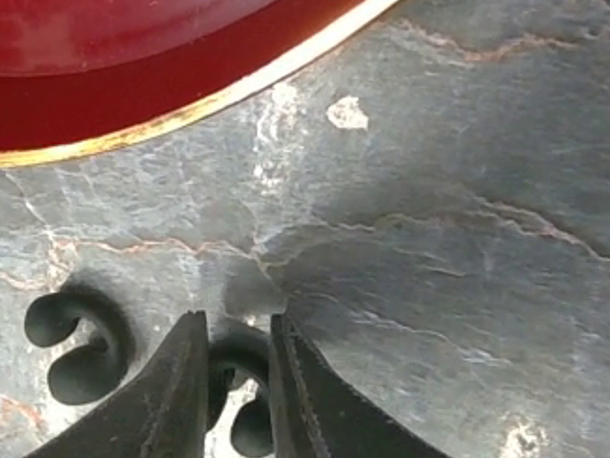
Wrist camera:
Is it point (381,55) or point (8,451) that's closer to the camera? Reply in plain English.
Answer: It looks like point (381,55) is nearer.
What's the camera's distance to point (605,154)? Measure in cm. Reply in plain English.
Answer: The depth is 11.5 cm.
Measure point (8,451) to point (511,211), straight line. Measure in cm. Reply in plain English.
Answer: Around 16.2 cm.
